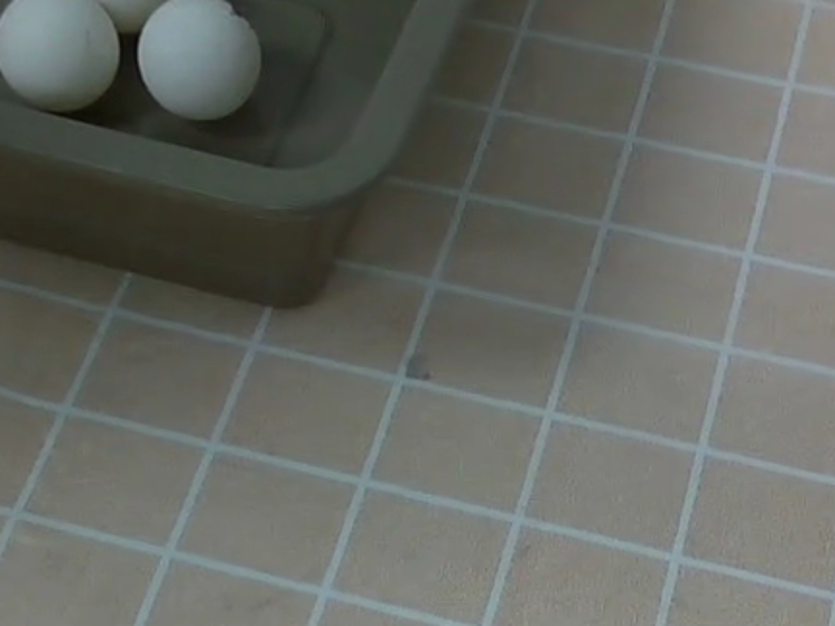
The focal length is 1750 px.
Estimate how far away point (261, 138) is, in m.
0.594
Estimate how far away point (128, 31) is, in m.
0.602
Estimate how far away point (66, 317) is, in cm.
55.4
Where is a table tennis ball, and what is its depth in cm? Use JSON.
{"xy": [198, 55], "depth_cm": 56.7}
